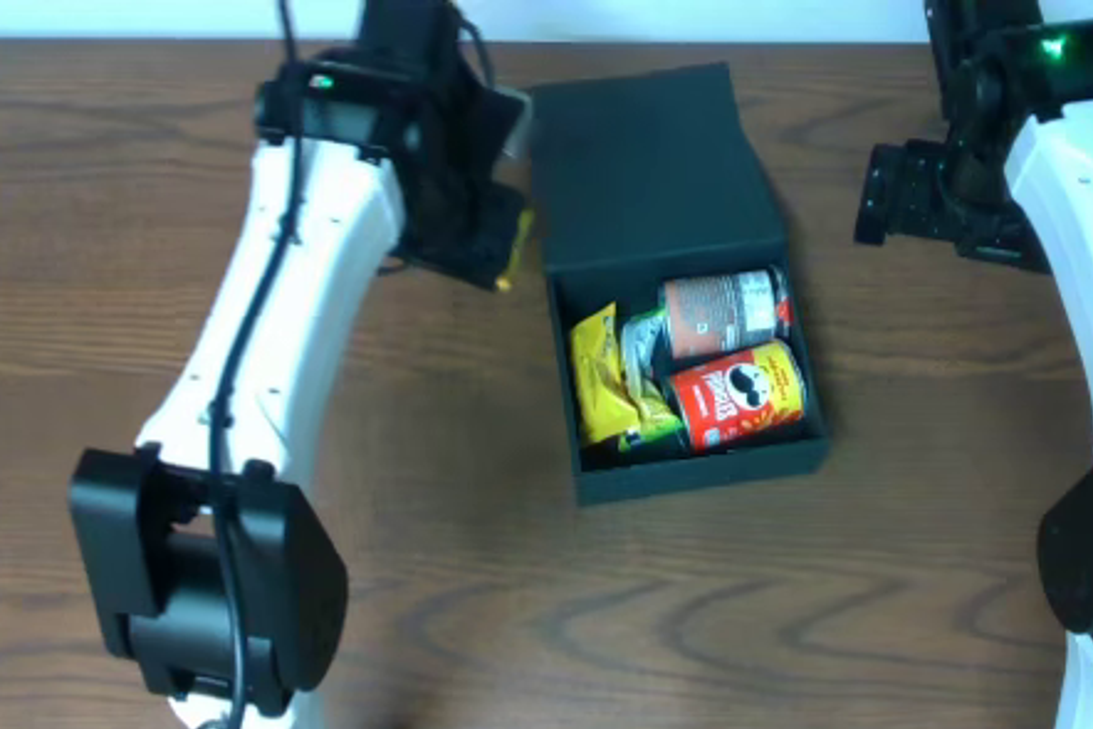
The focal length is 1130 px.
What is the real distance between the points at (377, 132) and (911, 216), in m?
0.365
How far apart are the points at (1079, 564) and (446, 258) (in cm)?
42.8
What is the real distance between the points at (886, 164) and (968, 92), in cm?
18.9
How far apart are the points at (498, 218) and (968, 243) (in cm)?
30.7
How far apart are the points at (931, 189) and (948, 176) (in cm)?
4.6
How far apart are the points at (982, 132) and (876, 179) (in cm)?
18.0
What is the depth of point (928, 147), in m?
0.754
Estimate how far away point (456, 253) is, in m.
0.733
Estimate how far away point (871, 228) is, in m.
0.776
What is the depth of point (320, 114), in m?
0.550
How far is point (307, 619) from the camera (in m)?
0.503
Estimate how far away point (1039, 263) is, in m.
0.756
